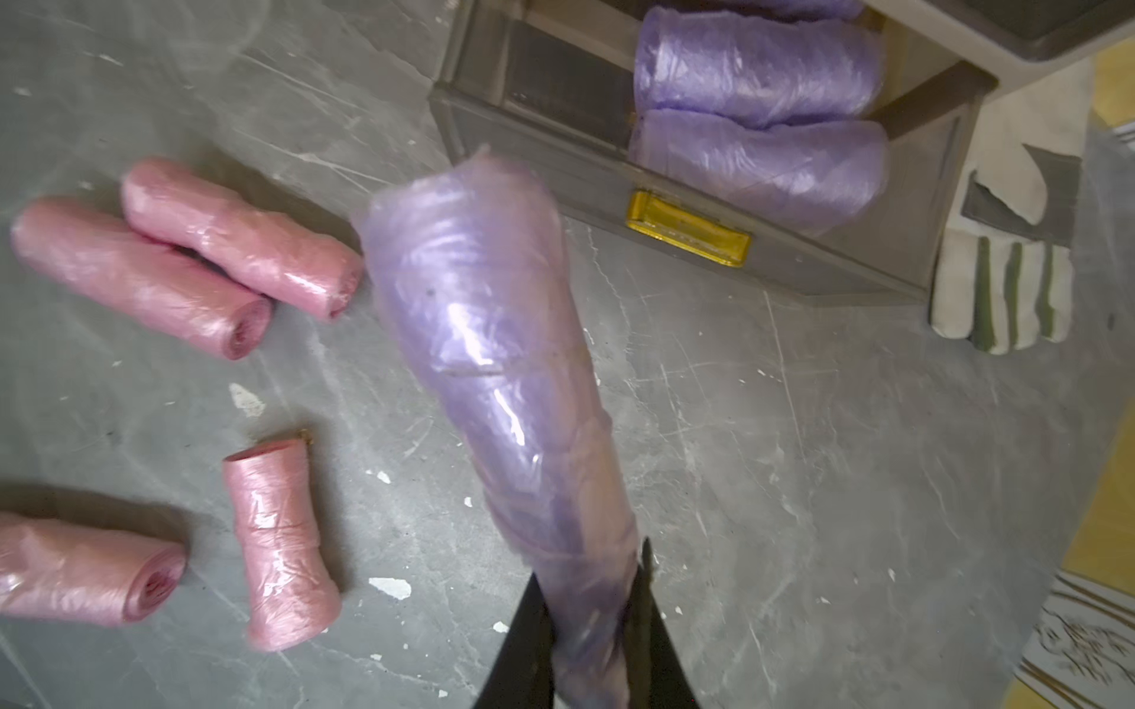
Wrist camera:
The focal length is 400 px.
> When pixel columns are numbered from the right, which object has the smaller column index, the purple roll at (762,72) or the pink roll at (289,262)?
the purple roll
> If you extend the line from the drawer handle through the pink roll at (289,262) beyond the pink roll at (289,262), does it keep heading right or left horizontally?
left
